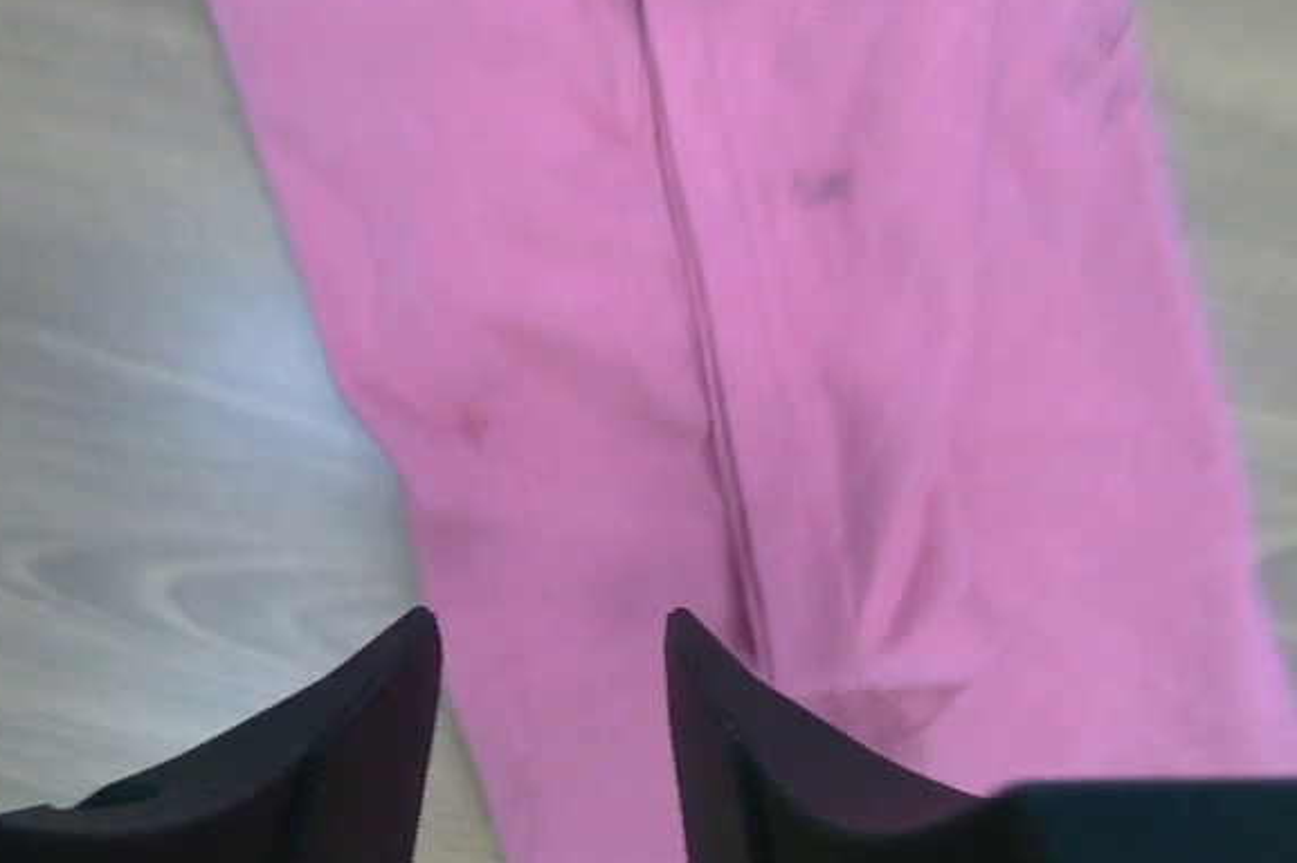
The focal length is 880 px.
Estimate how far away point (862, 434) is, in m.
0.240
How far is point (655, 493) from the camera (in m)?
0.239
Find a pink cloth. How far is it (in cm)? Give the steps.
Position in the image: (754, 297)
Edges: (413, 522), (1182, 265)
Size in the image = sqrt((1182 - 413)^2 + (522 - 265)^2) = 811 px
True size: about 22.5 cm
Depth = focal length * true size / size in the image = 880 * 22.5 / 811 = 24.4 cm
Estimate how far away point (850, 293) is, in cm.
23.6
